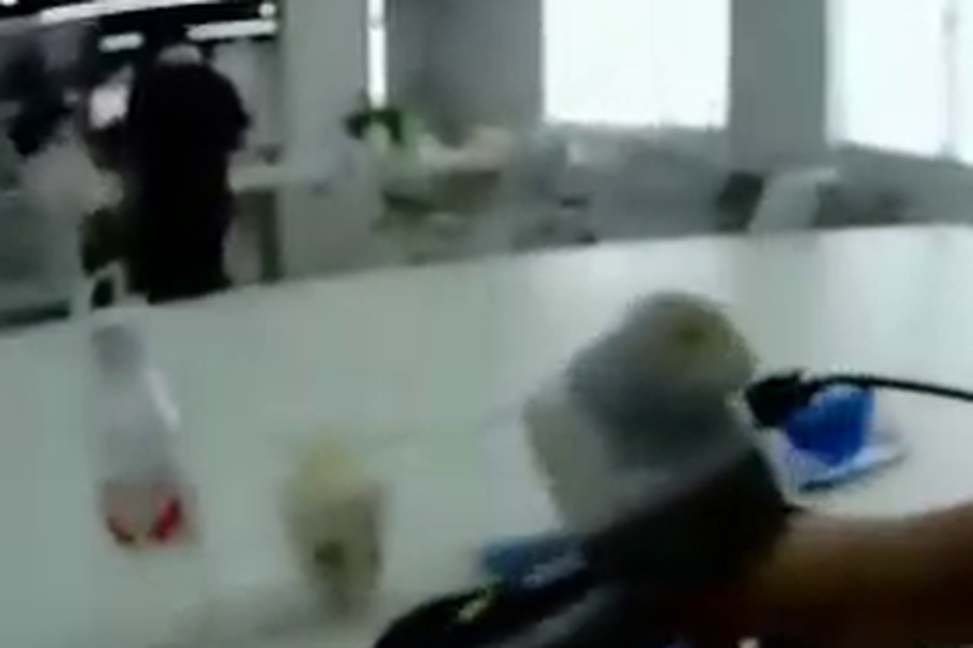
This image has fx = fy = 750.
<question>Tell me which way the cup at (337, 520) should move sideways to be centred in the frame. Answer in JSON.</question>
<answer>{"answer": "right"}</answer>
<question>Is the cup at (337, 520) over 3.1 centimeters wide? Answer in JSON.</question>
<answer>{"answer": true}</answer>
